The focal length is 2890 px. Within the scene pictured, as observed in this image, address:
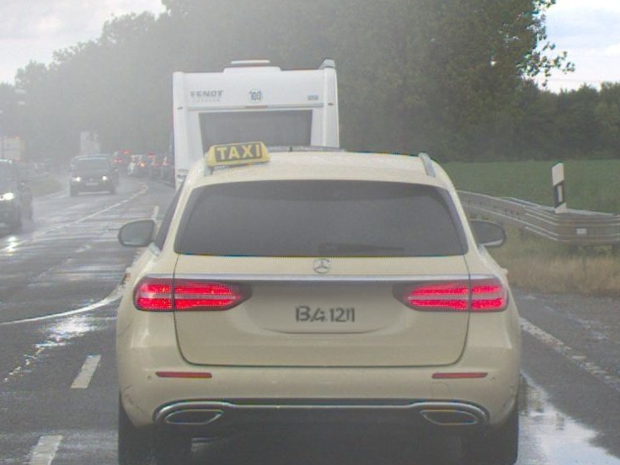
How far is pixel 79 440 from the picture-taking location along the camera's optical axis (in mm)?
14941

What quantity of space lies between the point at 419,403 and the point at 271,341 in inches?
26.7

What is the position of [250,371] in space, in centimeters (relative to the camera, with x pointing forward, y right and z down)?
(1232, -25, 59)

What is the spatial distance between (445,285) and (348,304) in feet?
1.39

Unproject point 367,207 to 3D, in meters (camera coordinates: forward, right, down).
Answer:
(12.32, 0.25, -0.10)

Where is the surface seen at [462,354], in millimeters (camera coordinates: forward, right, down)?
(12304, 646, 513)

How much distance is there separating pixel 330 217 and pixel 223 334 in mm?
680

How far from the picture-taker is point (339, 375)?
1227cm

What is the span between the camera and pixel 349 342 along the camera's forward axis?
40.2ft

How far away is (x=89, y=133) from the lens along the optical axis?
1217 cm

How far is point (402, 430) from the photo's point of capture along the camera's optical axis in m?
12.2

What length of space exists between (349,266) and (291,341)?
405 mm

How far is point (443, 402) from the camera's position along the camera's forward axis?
1224cm

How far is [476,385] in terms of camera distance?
40.1 feet

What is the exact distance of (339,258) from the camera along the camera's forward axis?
12309mm

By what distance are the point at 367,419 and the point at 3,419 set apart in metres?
4.30

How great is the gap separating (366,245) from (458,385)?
732 millimetres

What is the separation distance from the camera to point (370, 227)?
487 inches
